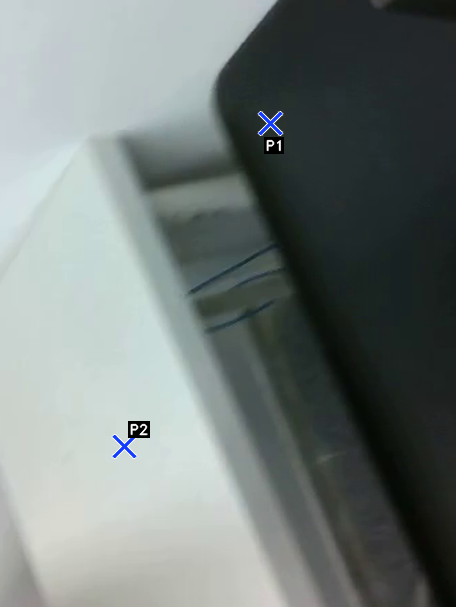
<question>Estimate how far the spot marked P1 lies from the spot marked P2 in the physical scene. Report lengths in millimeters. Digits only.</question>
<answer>404</answer>
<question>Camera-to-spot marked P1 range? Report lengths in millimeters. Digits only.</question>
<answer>708</answer>
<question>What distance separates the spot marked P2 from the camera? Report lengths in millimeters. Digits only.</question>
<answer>914</answer>
